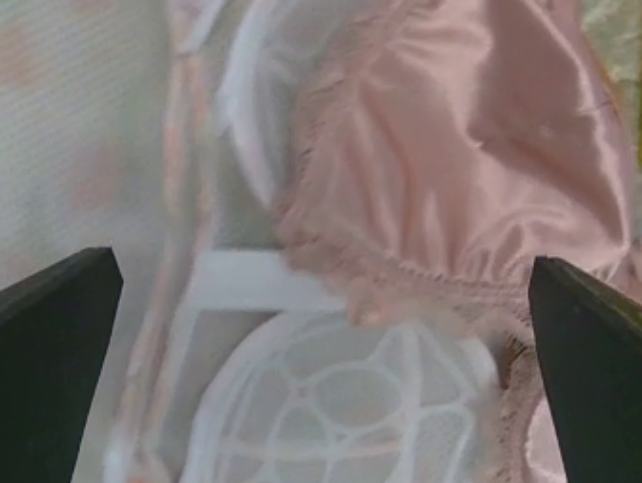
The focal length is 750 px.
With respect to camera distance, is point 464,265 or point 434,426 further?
point 434,426

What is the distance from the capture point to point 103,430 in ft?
0.963

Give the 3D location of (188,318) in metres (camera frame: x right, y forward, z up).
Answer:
(-0.050, 0.286, -0.029)

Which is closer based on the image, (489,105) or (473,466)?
(489,105)

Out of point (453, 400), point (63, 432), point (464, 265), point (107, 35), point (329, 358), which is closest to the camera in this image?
point (63, 432)

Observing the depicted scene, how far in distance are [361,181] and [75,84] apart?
11.3 cm

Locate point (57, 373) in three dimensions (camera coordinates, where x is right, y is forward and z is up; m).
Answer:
(-0.043, 0.125, -0.021)

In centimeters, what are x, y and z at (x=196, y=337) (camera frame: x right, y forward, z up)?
(-4.7, 28.9, -3.6)

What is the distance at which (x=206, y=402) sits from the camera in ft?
0.954

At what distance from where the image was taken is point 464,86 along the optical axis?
0.967 feet

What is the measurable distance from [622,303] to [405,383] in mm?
239

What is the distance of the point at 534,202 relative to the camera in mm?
296

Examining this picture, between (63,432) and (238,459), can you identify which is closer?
(63,432)

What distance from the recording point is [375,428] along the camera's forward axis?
1.137 feet

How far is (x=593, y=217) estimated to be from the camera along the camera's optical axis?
0.293m

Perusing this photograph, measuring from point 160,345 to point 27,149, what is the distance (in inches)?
3.42

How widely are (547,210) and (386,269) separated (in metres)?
0.070

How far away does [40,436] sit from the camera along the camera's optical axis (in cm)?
11.9

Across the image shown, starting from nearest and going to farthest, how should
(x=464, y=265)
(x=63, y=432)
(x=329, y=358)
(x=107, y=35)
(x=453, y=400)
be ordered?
1. (x=63, y=432)
2. (x=107, y=35)
3. (x=464, y=265)
4. (x=329, y=358)
5. (x=453, y=400)

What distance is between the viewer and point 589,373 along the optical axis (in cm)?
11.5

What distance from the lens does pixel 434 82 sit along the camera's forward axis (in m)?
0.293

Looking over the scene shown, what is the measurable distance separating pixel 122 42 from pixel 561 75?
0.170m

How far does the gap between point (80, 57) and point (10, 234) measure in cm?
6.9
